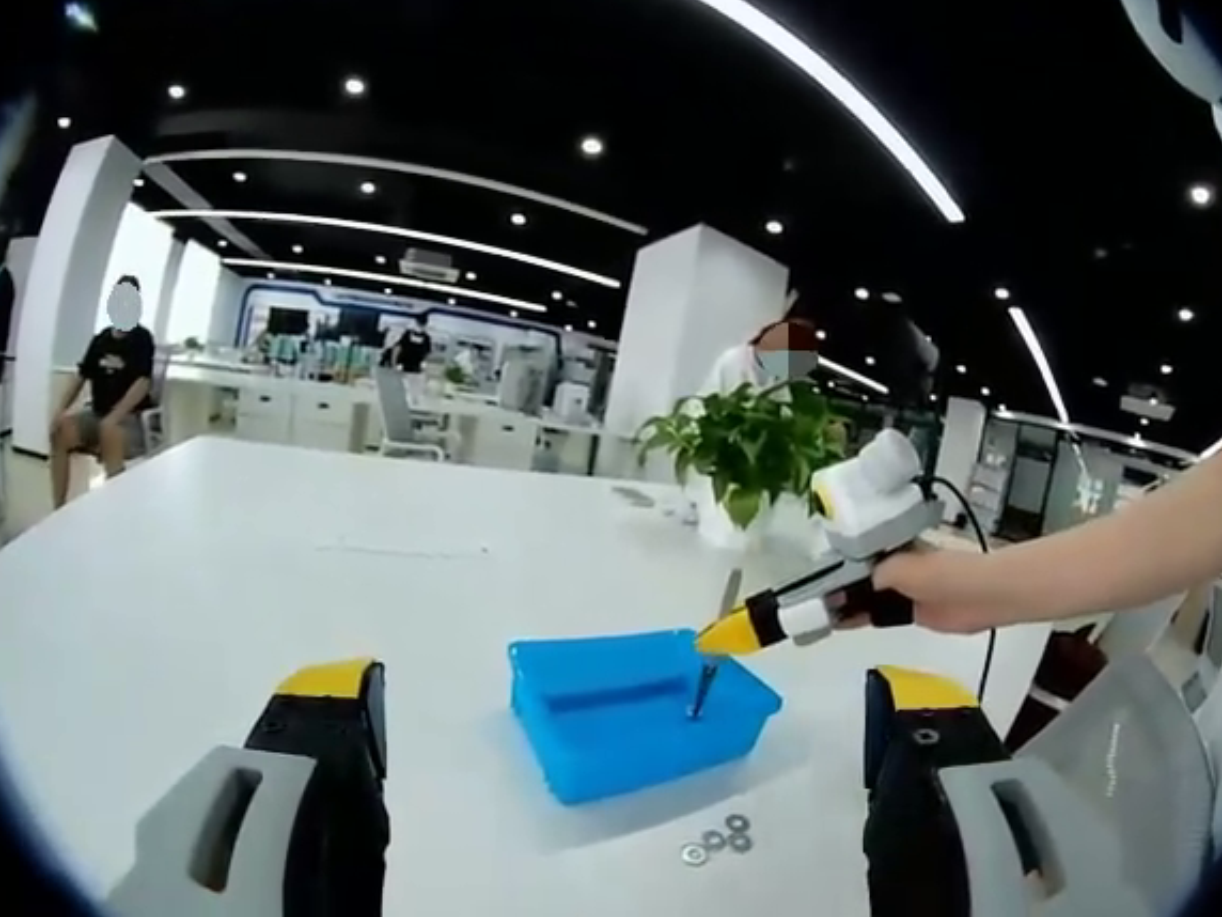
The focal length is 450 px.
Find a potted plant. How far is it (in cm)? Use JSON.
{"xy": [755, 441], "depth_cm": 71.1}
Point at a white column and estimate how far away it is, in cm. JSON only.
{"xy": [701, 289], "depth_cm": 314.1}
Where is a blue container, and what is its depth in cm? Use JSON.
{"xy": [601, 702], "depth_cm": 31.9}
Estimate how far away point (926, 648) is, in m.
0.468
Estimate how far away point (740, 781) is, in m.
0.246
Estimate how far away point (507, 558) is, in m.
0.586
